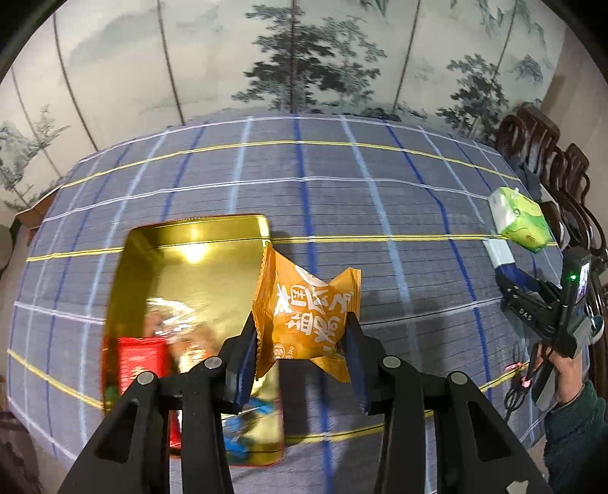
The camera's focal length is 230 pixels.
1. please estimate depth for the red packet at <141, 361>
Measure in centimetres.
Approximately 16.1 centimetres.
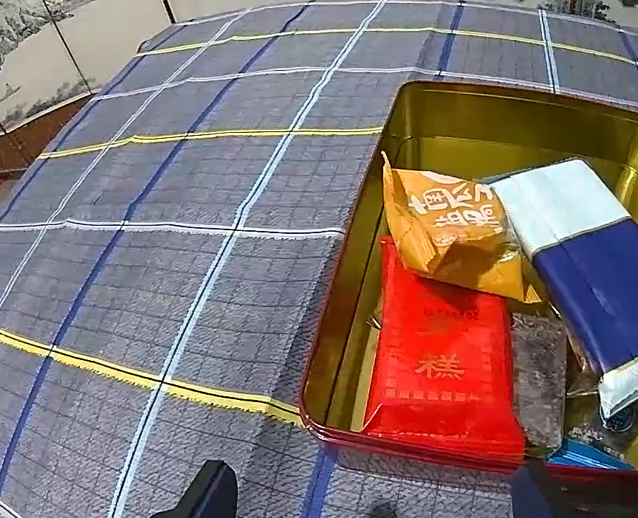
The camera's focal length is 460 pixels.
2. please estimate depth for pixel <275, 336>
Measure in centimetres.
Approximately 23.1 centimetres.
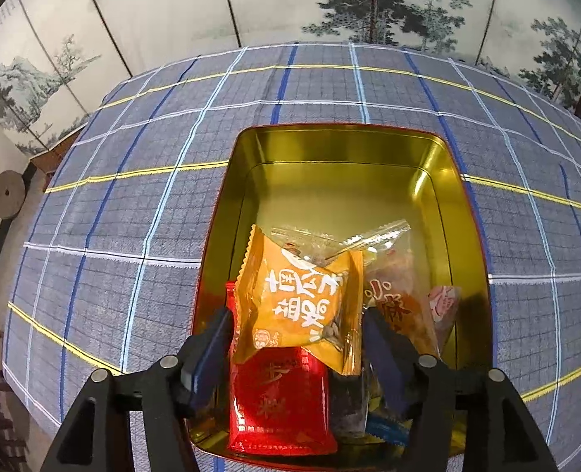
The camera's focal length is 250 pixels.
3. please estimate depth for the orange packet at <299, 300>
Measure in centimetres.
Approximately 11.4 centimetres.
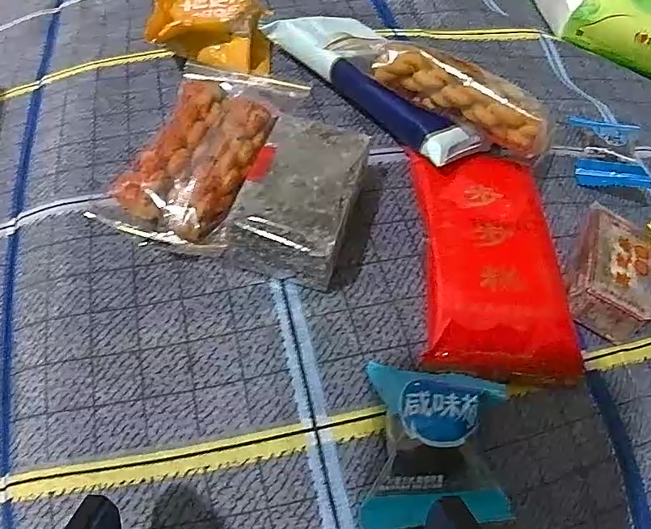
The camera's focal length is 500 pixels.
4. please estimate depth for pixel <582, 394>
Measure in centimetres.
Approximately 16.0 centimetres.
